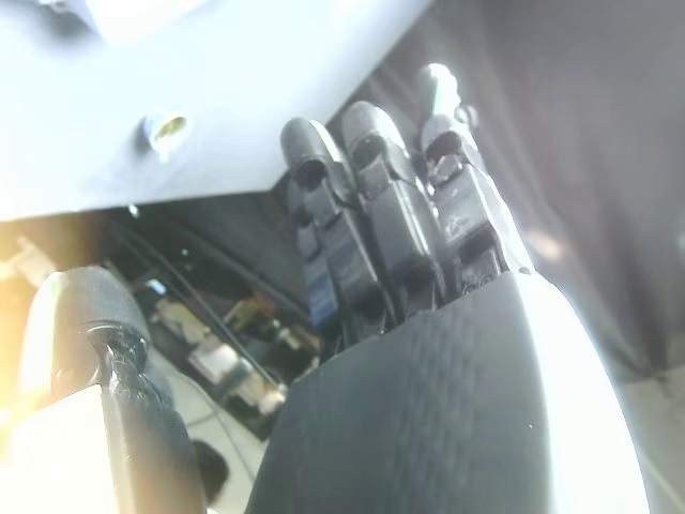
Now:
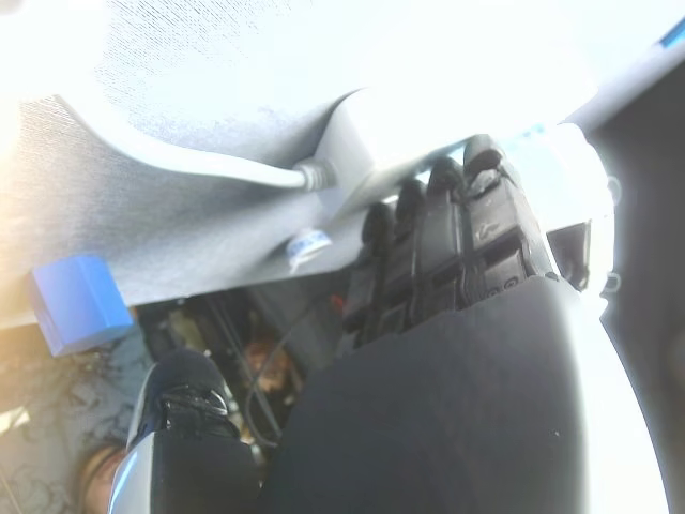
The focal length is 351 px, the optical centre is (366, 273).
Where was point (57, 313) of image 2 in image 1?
out of view
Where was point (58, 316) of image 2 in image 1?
out of view
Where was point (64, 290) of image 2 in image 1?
out of view
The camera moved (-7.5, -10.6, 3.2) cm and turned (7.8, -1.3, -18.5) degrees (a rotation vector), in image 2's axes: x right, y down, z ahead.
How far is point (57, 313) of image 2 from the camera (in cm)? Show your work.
In image 1: out of view, so can't triangulate
Estimated depth ~ 14.4 cm
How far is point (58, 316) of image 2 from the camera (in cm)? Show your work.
In image 1: out of view, so can't triangulate
Estimated depth ~ 14.4 cm
